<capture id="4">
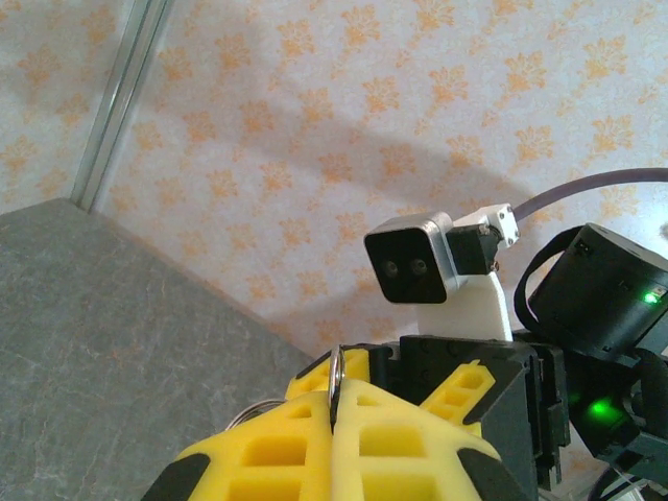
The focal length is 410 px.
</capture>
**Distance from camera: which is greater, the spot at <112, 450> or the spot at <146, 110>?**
spot at <146, 110>

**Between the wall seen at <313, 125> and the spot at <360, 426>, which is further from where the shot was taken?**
wall seen at <313, 125>

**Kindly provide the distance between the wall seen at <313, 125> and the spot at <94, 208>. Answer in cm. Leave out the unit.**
42.8

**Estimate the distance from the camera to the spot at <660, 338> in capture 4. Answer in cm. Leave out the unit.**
22.1

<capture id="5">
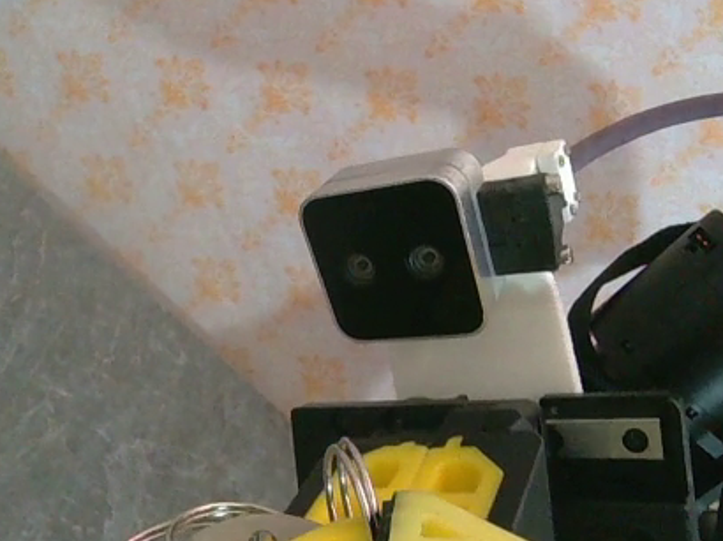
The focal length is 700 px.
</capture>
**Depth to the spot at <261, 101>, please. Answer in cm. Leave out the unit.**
63.4

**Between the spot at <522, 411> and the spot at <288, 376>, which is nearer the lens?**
spot at <522, 411>

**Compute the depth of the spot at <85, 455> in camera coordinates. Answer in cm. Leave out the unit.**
47.3

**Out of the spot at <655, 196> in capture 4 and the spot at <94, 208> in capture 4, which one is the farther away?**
spot at <94, 208> in capture 4

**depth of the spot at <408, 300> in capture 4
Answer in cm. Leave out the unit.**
20.9

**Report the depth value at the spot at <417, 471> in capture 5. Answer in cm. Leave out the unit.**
14.2

